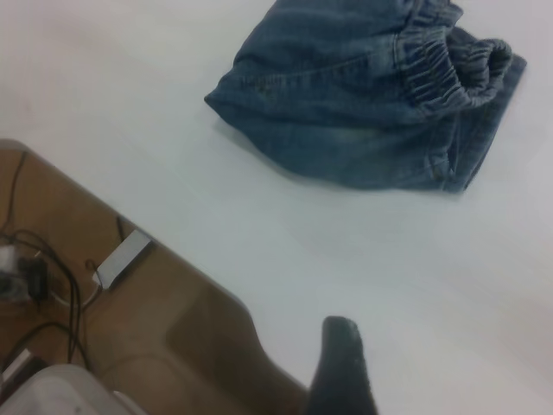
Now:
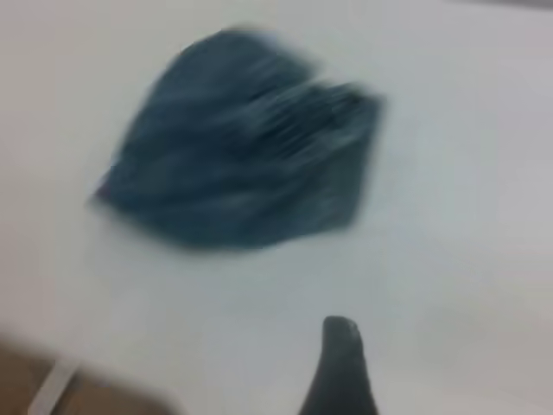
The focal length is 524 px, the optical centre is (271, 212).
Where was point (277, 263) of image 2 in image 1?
[370, 210]
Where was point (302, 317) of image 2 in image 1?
[383, 271]
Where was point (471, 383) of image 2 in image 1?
[539, 380]
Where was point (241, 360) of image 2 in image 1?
[313, 294]
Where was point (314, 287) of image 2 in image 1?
[402, 244]
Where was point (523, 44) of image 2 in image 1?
out of view
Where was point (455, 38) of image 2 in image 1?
out of view
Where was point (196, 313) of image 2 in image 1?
[280, 239]
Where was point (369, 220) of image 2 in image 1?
[477, 189]
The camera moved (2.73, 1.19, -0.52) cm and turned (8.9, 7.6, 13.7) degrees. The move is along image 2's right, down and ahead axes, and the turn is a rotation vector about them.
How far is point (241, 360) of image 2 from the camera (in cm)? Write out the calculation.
Same point in image 1: (313, 294)
Lens distortion: small
Corrected for the turn = (313, 294) rotated by (-8.9, -7.6, -13.7) degrees = (273, 374)
Shift in x = 273 - 241 = 32 px
Pixels from centre = 273 - 271 = 2 px
Depth = (focal length · move right - pixels from centre · move ahead) / shift = (524 · 2.73 - 2 · (-0.52)) / 32 = (1430.52 - (-1.04)) / 32 = 1431.56 / 32 = 44.7 cm
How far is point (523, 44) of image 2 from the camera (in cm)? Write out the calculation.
Same point in image 1: out of view, so can't triangulate
Depth ≈ 62.0 cm
